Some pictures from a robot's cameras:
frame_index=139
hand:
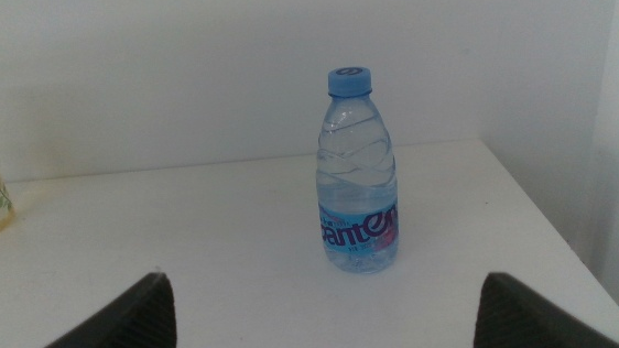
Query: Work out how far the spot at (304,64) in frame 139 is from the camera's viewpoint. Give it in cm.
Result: Estimated at 60 centimetres.
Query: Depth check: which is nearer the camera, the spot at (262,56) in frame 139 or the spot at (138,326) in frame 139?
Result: That's the spot at (138,326) in frame 139.
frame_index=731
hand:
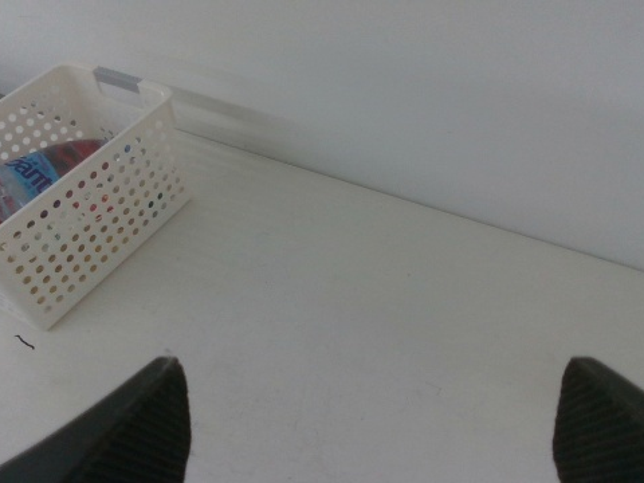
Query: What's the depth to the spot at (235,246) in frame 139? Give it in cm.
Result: Maybe 47 centimetres.
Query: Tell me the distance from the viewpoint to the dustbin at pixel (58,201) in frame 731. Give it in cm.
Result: 57 centimetres or so.
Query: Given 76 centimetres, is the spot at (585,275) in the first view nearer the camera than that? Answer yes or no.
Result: yes
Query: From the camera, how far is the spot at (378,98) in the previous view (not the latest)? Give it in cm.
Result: The depth is 62 centimetres.
